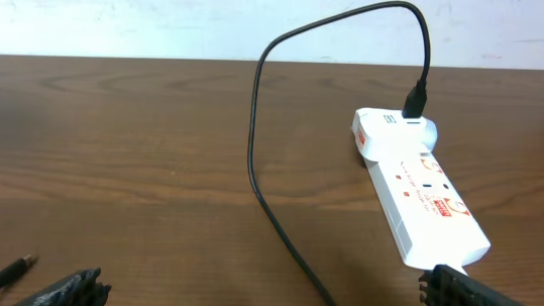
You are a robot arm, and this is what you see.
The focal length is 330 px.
Which way, right or left, must a person slide the black plug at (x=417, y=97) in this image to put it in line with the gripper?
Left

What's the horizontal direction, as seen in this image, that the white adapter should be moved to line up with the gripper?
Left

Should the white adapter go down or up in the frame in order to reach the black plug?
Up

